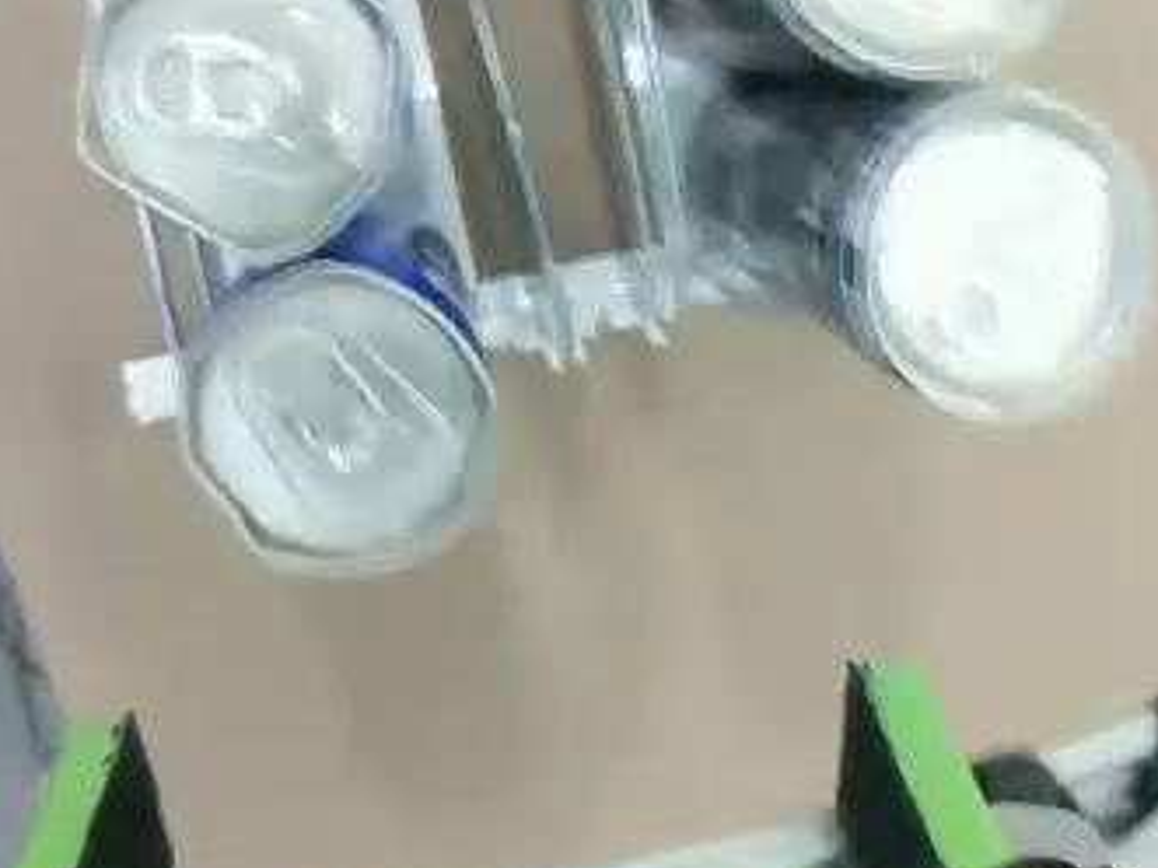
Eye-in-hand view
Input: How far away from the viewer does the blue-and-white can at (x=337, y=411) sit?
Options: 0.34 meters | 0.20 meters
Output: 0.20 meters
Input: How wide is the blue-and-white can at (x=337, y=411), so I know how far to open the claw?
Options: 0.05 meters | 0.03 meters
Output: 0.05 meters
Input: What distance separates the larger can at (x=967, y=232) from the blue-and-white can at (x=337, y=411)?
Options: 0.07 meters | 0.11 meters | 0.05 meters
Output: 0.11 meters
